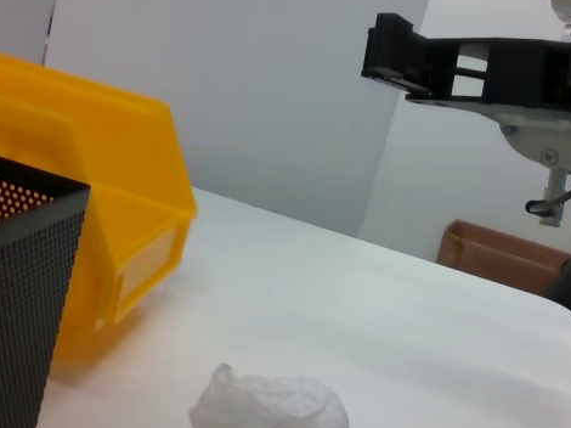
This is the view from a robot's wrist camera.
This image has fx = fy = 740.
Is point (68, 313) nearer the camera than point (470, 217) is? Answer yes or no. Yes
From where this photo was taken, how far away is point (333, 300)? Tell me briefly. It's about 0.557 m away.
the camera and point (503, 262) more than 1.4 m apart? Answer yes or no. Yes
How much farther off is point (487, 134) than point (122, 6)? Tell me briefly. by 1.866 m
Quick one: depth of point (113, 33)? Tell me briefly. 0.814 m or so.
